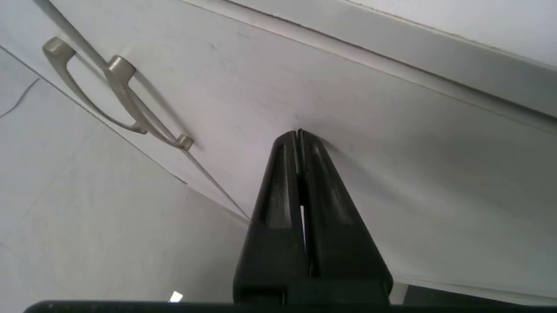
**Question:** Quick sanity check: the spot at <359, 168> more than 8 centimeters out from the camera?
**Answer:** yes

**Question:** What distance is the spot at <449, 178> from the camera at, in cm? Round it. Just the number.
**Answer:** 16

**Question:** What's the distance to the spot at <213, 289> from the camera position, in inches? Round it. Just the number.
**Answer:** 28

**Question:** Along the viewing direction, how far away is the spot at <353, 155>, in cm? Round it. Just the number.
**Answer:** 19

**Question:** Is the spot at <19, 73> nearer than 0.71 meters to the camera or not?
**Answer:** no

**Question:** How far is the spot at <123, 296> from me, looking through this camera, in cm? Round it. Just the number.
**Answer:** 73

